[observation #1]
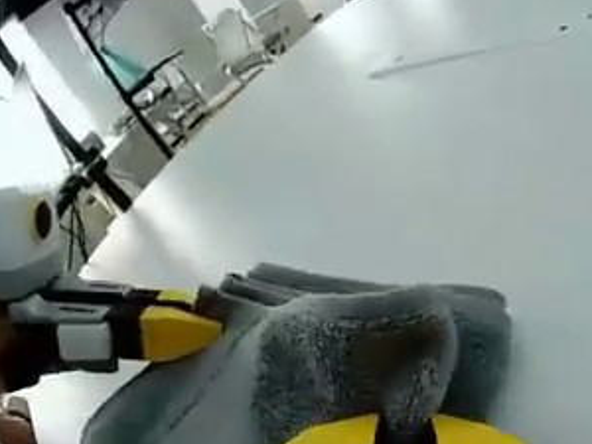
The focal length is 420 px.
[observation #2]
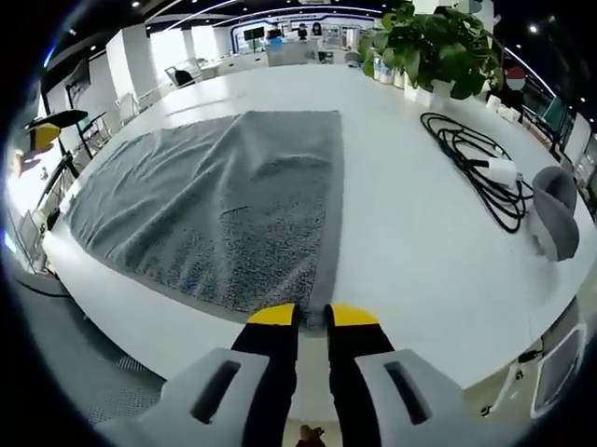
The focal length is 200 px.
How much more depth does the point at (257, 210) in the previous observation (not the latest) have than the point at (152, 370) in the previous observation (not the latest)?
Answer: 16.3 cm.
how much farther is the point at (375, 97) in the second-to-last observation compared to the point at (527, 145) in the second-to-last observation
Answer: 19.4 cm.
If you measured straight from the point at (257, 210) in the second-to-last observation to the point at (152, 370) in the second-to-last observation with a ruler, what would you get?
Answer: 19.6 cm.
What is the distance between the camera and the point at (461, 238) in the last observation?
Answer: 14.8 cm.
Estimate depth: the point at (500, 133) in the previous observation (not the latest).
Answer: 25.5 cm.
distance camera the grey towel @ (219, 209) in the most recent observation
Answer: 17.8 cm.
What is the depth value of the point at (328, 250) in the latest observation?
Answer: 15.0 cm.
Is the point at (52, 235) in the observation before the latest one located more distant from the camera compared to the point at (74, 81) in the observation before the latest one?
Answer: No.
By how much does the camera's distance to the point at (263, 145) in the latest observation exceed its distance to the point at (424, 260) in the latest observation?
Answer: 10.7 cm.
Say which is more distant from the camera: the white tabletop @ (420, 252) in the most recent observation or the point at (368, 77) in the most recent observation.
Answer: The point at (368, 77) in the most recent observation.
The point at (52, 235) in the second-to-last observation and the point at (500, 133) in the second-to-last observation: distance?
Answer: 31.1 cm.
